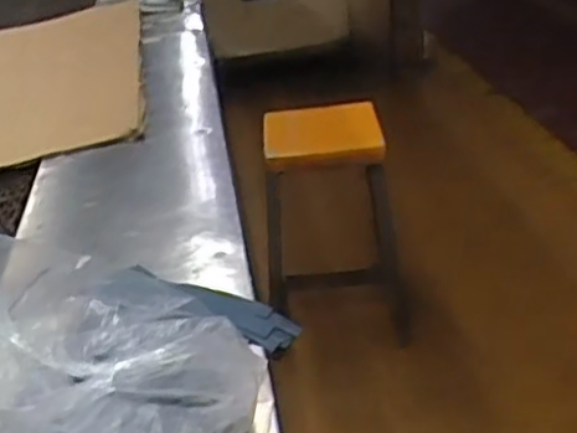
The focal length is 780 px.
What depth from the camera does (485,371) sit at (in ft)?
6.435

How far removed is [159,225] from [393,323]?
124.5 centimetres

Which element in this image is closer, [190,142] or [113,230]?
[113,230]

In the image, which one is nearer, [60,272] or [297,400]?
[60,272]

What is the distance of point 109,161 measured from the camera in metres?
1.059

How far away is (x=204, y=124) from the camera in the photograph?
1.171 metres

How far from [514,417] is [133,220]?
1.275m

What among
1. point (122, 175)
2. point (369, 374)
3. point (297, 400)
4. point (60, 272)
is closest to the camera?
point (60, 272)

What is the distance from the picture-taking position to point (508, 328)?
2.009 m

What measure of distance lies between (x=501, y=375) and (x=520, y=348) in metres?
0.088

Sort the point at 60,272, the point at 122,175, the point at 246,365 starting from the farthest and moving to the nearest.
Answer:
the point at 122,175
the point at 60,272
the point at 246,365

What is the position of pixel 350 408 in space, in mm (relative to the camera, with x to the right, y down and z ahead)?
(141, 437, 1769)

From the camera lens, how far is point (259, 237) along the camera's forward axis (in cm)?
199.5

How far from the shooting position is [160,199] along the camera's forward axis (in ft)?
3.084

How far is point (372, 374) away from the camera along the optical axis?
188.3 cm

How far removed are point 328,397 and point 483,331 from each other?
0.499 meters

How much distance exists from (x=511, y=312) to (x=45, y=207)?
142.7 cm

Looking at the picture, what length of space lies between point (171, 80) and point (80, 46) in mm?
229

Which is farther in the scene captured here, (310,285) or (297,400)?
(310,285)

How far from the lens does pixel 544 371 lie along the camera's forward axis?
1.938 metres

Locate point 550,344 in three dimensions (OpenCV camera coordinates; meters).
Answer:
(0.659, 0.322, 1.967)

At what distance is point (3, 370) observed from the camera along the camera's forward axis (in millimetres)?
470

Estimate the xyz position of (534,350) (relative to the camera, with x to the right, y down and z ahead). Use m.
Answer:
(0.620, 0.338, 1.973)
